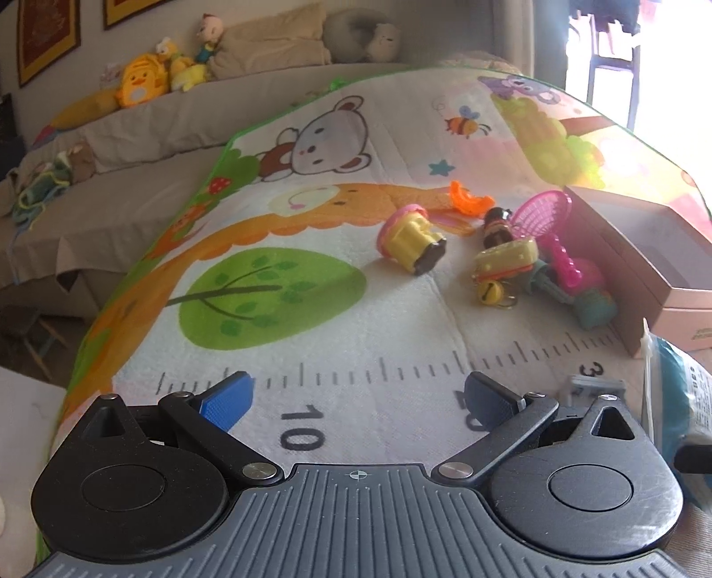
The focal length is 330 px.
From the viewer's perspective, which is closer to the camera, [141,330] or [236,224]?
[141,330]

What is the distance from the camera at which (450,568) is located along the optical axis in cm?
3.5

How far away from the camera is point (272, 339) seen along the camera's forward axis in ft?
0.75

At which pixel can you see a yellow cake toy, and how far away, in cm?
(411, 240), 26.9 cm

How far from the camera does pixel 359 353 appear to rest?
219mm

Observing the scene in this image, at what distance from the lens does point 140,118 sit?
3.492 feet

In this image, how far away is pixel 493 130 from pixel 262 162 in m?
0.48

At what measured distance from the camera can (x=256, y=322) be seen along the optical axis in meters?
0.24

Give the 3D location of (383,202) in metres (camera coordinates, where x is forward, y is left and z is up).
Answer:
(0.420, -0.034, 0.119)

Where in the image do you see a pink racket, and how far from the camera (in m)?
[544,214], 0.296 m

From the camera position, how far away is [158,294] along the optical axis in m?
0.30

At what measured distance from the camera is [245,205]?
0.45 meters

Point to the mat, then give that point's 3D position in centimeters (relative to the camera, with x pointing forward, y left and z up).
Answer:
(312,311), at (25.4, 3.5, -1.4)

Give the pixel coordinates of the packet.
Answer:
(685, 391)

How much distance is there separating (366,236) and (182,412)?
0.926 ft

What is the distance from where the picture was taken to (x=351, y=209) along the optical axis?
0.40m

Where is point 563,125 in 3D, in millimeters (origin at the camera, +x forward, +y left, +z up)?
(469, -381, 312)

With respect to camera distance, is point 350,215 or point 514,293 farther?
point 350,215

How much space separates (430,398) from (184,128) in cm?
139.3

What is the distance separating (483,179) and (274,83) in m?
0.94

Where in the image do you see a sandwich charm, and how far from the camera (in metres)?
(504, 261), 0.249 metres

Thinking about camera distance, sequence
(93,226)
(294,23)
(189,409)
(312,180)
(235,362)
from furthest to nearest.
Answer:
(294,23), (93,226), (312,180), (235,362), (189,409)
